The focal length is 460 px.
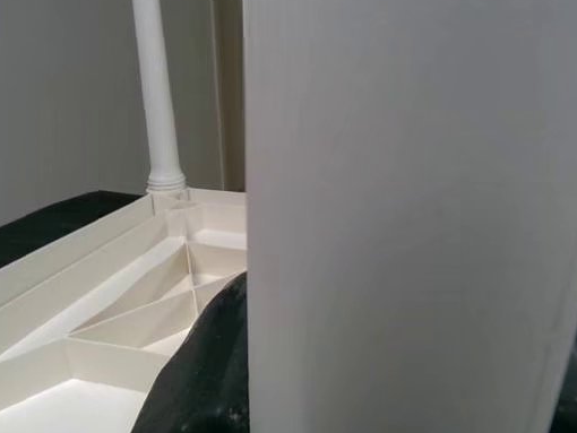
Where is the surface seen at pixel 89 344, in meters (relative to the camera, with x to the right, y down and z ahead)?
(-0.135, 0.087, 0.316)

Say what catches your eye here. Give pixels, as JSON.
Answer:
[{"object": "leg", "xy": [429, 248]}]

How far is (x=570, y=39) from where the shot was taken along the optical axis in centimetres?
4.7

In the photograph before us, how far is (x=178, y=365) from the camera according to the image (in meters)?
0.068

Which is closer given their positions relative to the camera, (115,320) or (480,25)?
(480,25)

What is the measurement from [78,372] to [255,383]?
0.990ft

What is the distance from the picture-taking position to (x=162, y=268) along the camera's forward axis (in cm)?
43.0

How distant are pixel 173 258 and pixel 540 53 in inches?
16.69

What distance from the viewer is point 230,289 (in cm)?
8.2

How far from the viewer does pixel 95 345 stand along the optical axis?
31.6 cm

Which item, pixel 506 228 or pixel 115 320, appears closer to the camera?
pixel 506 228

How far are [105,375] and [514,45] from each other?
326 mm

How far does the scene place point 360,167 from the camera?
0.055 meters

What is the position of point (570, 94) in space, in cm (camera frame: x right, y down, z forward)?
(3.1, -1.3, 4.8)

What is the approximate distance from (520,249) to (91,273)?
1.482 ft

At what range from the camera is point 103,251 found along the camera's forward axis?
1.550 feet

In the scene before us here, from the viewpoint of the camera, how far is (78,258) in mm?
498

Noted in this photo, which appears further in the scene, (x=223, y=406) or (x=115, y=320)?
(x=115, y=320)
